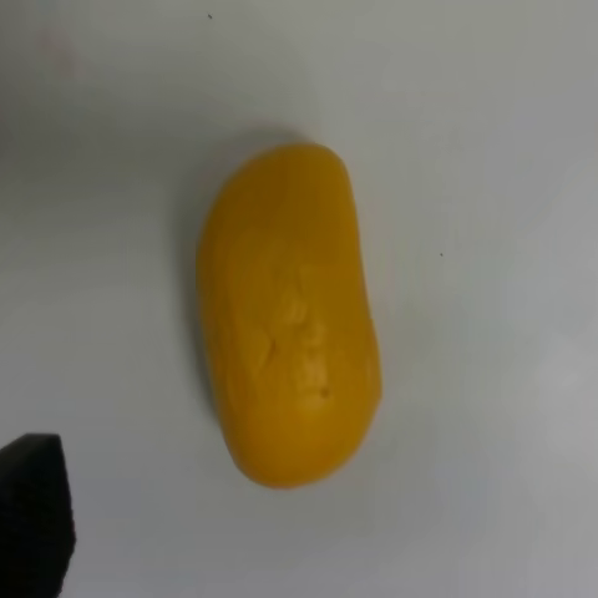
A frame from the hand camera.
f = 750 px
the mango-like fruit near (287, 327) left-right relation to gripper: left
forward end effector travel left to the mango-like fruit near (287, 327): 11.4 cm
